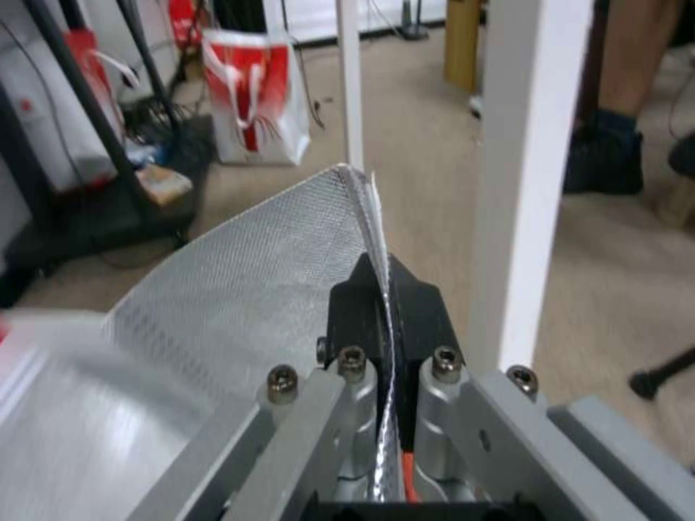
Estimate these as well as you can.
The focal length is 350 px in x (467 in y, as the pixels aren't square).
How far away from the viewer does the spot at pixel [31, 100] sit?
Looking through the camera, the spot at pixel [31, 100] is about 0.817 metres away.
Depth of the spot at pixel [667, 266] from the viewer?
The depth of the spot at pixel [667, 266] is 0.691 metres.
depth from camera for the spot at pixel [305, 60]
The distance from the camera to the spot at pixel [305, 60] is 2.388 metres.
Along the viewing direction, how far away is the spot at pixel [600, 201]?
The spot at pixel [600, 201] is at a depth of 0.883 metres.
